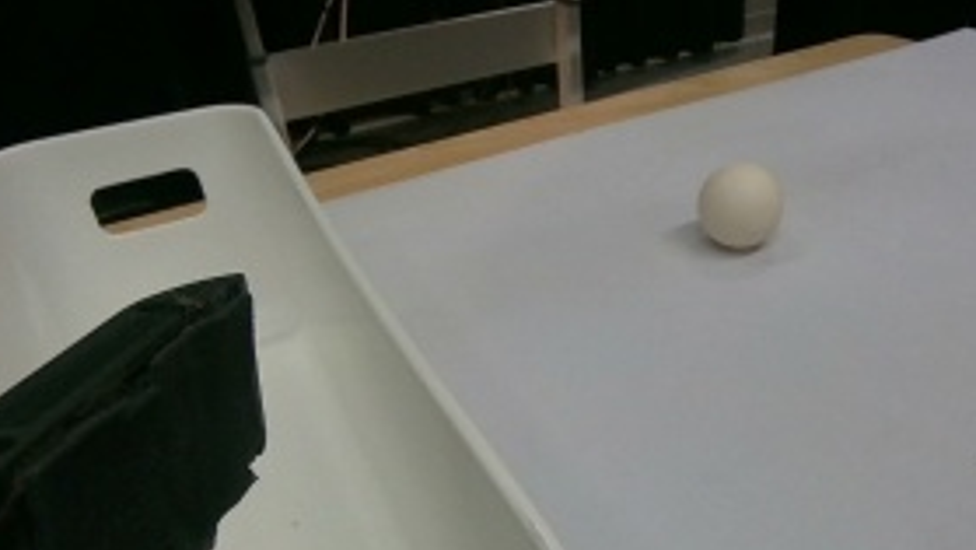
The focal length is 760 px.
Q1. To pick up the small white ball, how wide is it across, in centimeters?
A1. about 3.8 cm

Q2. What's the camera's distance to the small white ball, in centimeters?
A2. about 35.1 cm

